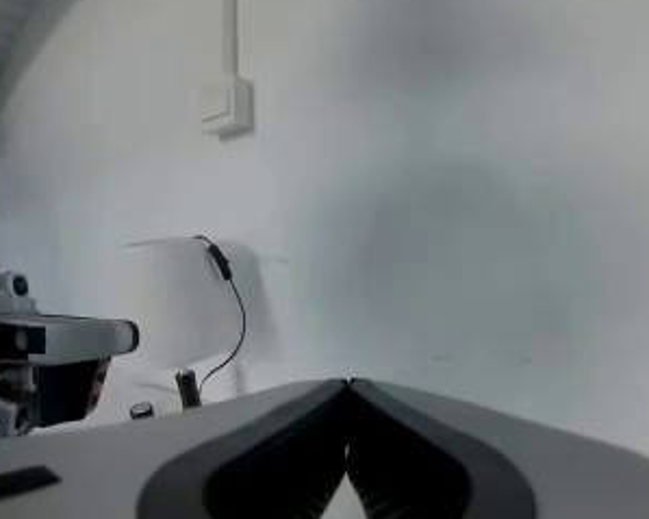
<question>How far is the spot at pixel 337,268 from where the picture was taken, in mm? Return JSON.</question>
<answer>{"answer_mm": 479}</answer>
<question>Need to know the nearer one: the spot at pixel 452,263 or the spot at pixel 300,179. Return JSON.</question>
<answer>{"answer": "spot at pixel 452,263"}</answer>
<question>Please report the distance between the lens and the spot at pixel 170,333. I need it in mm. Return JSON.</question>
<answer>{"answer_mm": 434}</answer>
<question>Along the viewing direction, how far away is the spot at pixel 81,294, in mm? Return JSON.</question>
<answer>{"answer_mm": 1013}</answer>
<question>hey which is further back, the spot at pixel 515,368 or the spot at pixel 163,337
Return JSON.</question>
<answer>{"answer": "spot at pixel 163,337"}</answer>
